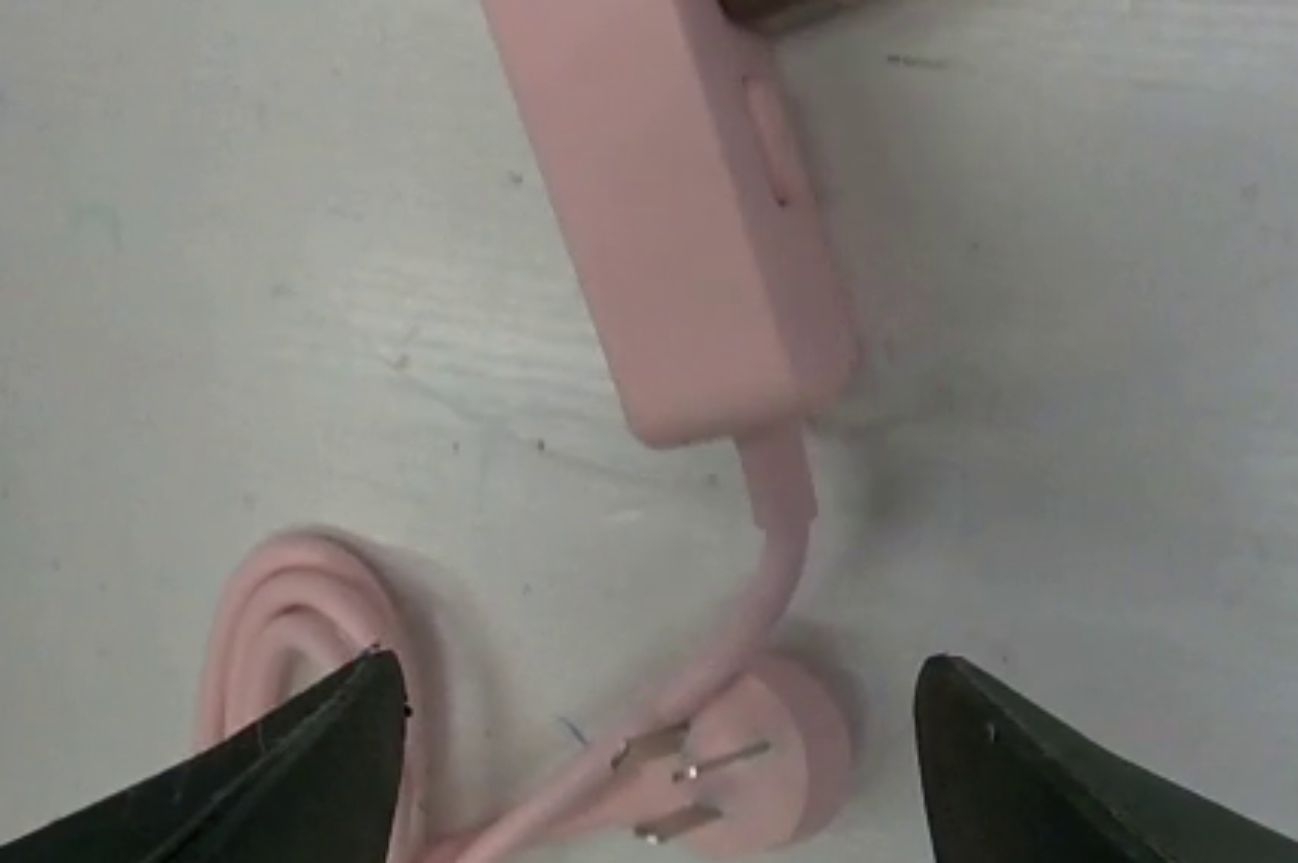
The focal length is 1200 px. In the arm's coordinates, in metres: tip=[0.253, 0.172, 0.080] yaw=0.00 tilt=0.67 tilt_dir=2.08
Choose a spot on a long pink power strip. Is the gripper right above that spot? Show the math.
Long pink power strip: at (655, 110)
Spot straight below the gripper: (780, 556)
Gap right in the image: about -0.011 m
Gap up in the image: about 0.068 m
Image right, in the arm's axes = (cos(yaw), sin(yaw)) = (cos(0.00), sin(0.00)) = (1.000, 0.000)
Image up, in the arm's axes = (-sin(yaw), cos(yaw)) = (0.000, 1.000)
Move = gap right * image right + gap up * image up = -0.011 * (1.000, 0.000) + 0.068 * (0.000, 1.000) = (-0.011, 0.068) m
Target = tip + move = (0.253, 0.172) + (-0.011, 0.068) = (0.242, 0.240) m
Length of the move = sqrt((-0.011)^2 + 0.068^2) = 0.069 m
Lined up (within 0.02 m)? 0.069 >= 0.02, so no
